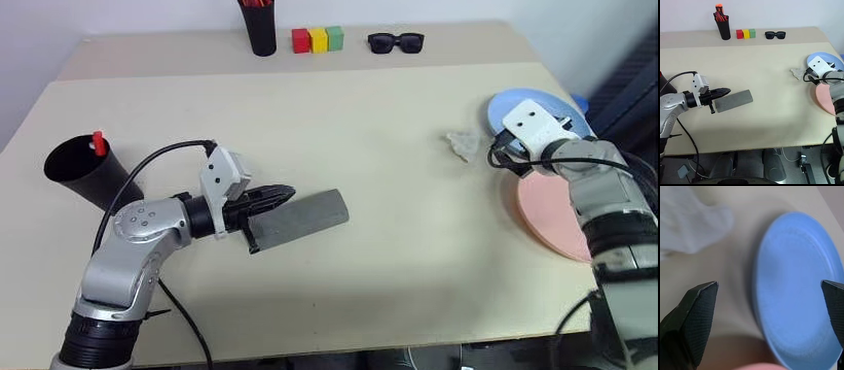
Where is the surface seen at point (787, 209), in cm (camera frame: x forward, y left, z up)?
(22.7, -5.3, 10.4)

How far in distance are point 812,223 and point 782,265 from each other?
0.099 m

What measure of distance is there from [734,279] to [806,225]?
0.510ft

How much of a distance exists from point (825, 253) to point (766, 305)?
6.68 inches

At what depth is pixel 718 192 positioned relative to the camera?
148 millimetres

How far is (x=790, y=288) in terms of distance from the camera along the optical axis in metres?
0.192

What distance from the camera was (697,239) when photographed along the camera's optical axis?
0.118m

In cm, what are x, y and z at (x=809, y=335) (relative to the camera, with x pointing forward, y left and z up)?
(20.3, -7.8, -7.8)

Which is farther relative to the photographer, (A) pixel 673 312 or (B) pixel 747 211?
(B) pixel 747 211

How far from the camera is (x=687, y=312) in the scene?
63mm

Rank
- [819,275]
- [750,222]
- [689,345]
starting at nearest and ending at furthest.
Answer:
[689,345], [750,222], [819,275]

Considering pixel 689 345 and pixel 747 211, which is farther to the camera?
pixel 747 211

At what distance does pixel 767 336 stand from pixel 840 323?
7.9 centimetres

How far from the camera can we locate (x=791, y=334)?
0.180 meters

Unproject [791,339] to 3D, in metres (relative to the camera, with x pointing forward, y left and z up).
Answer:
(0.179, -0.047, -0.074)

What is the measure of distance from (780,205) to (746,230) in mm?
90

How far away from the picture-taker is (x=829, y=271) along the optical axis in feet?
0.849

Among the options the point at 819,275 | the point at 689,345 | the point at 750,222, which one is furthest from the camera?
the point at 819,275

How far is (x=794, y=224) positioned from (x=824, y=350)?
0.596 feet

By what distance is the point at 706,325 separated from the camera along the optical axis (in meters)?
0.081

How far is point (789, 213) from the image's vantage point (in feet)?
0.654

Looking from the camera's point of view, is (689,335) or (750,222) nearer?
(689,335)

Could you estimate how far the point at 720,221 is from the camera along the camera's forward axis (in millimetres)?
133
